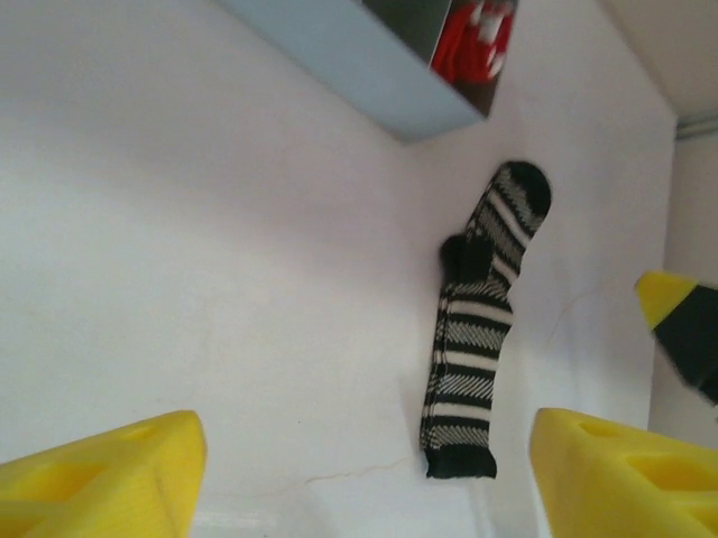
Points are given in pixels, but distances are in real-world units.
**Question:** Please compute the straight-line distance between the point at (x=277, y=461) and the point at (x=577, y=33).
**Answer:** Around 23.9 inches, point to point.

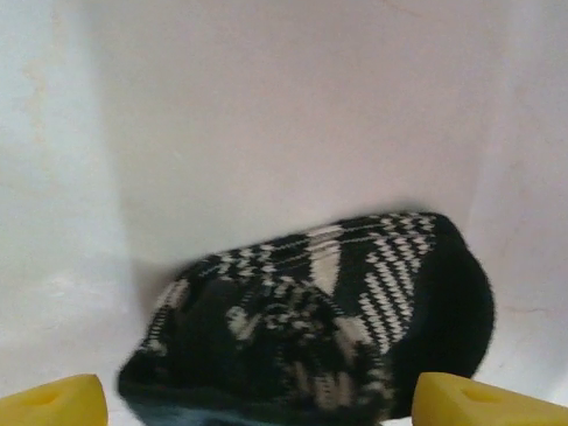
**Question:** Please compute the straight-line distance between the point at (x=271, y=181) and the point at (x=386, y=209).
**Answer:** Around 1.8 inches, point to point.

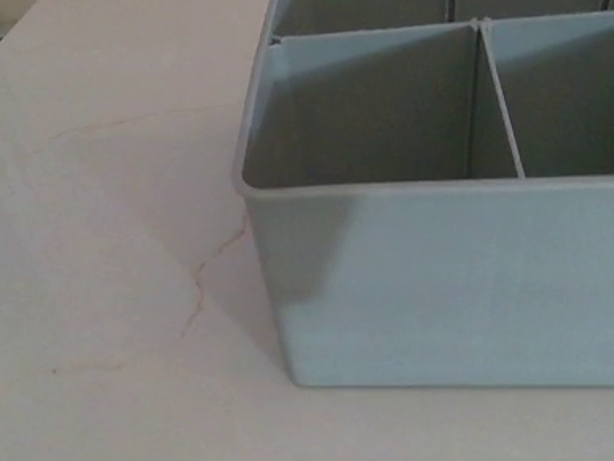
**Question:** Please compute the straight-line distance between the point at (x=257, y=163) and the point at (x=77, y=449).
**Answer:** Around 4.2 inches, point to point.

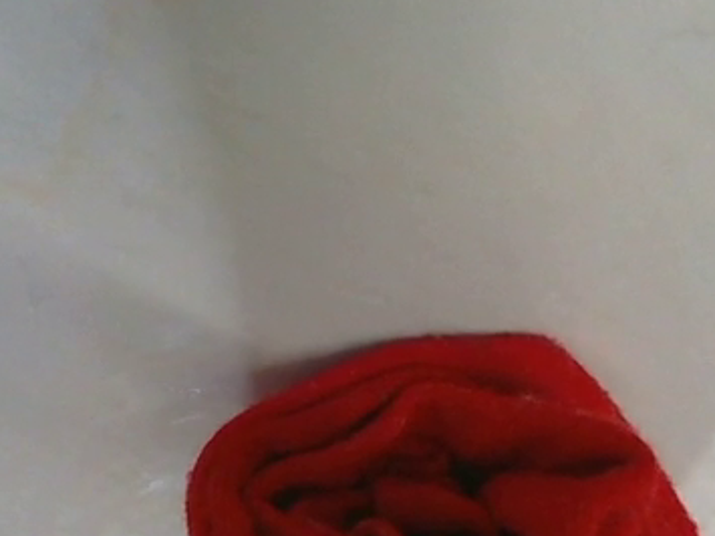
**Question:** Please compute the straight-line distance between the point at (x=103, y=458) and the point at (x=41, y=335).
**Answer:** Around 0.8 inches, point to point.

